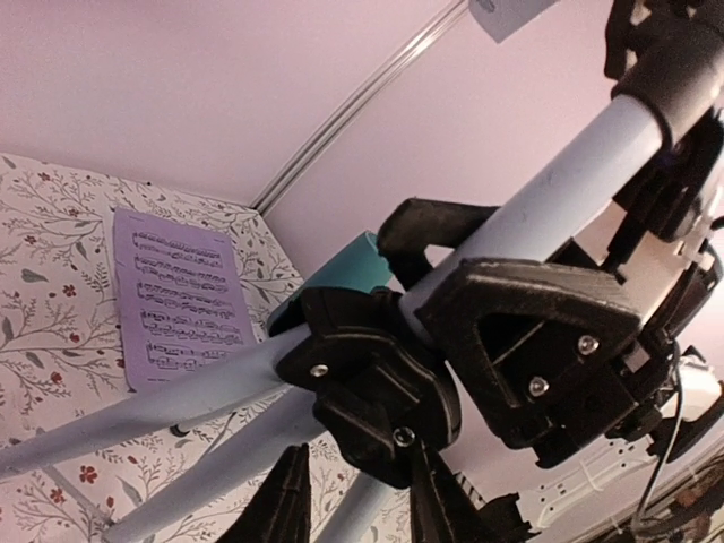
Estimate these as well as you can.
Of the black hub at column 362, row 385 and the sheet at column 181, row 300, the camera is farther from the sheet.
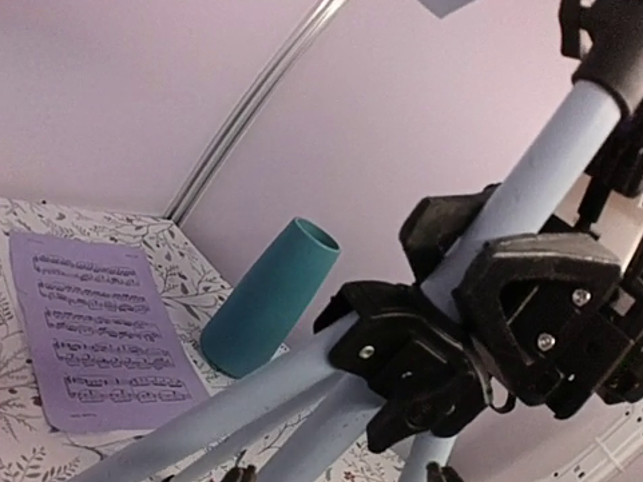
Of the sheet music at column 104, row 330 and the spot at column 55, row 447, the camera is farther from the sheet music at column 104, row 330.
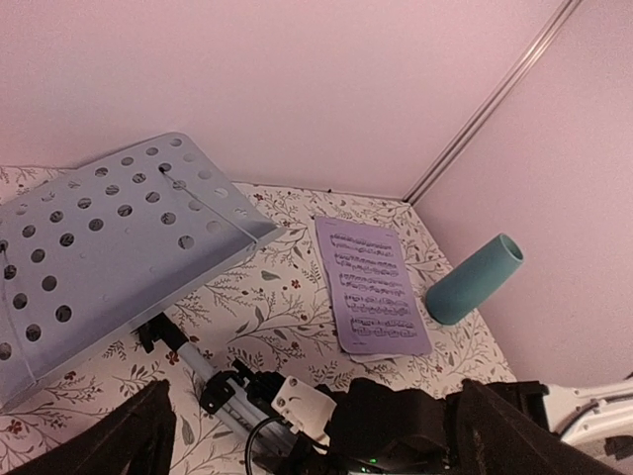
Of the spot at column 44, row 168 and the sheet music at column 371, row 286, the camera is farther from the sheet music at column 371, row 286.
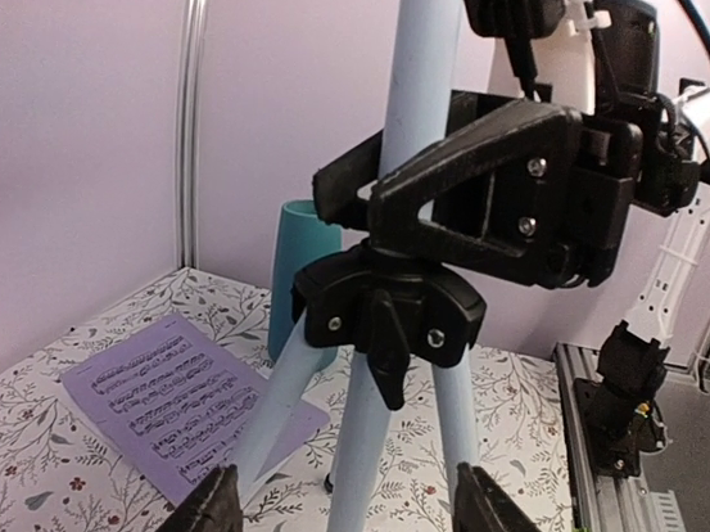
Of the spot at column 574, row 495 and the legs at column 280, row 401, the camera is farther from the spot at column 574, row 495.
